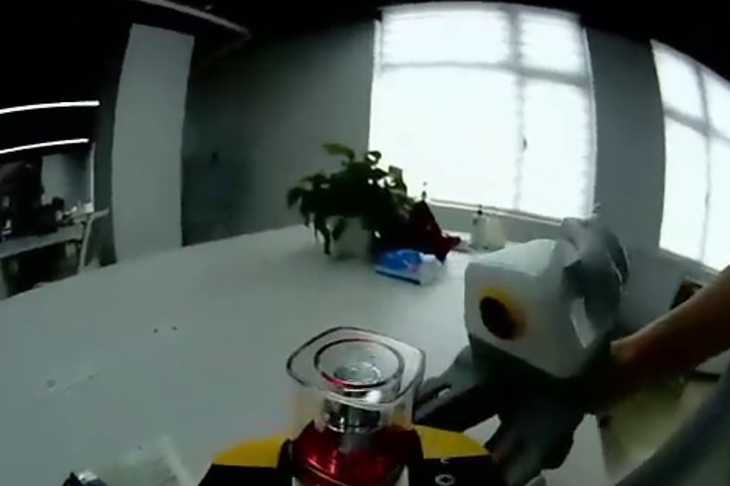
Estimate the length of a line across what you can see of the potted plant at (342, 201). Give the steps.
Actual size ≈ 27.2 cm
Endpoints: (312, 225), (385, 168)
Size in the image = √((385 − 312)² + (225 − 168)²) = 93 px
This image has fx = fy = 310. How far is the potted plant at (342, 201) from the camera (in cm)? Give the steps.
Distance = focal length × actual size ÷ size in the image = 310 × 27.2 ÷ 93 = 90.7 cm
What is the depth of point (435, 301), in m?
0.61
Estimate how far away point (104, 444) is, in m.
0.20
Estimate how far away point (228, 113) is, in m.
2.72
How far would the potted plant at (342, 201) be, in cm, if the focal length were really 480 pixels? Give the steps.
Distance = focal length × actual size ÷ size in the image = 480 × 27.2 ÷ 93 = 140.4 cm
